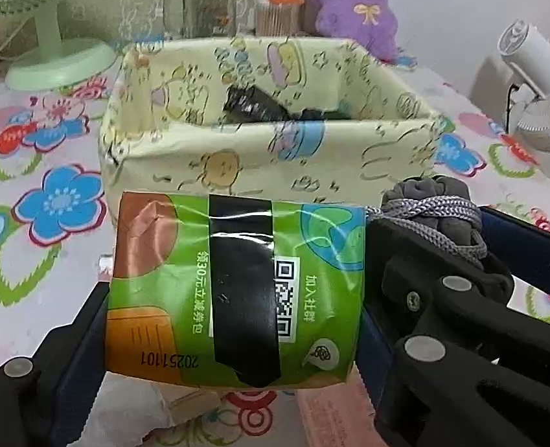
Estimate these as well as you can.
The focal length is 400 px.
Point <312, 320> appears at a camera distance of 10.6 centimeters.
The nearer to the camera, of point <454, 333> and point <473, 254>, is point <454, 333>.
The nearer to the camera, of point <488, 315> and point <454, 152>, is point <488, 315>.
Along the camera's viewing axis, point <438, 265> is 9.4 centimeters out.
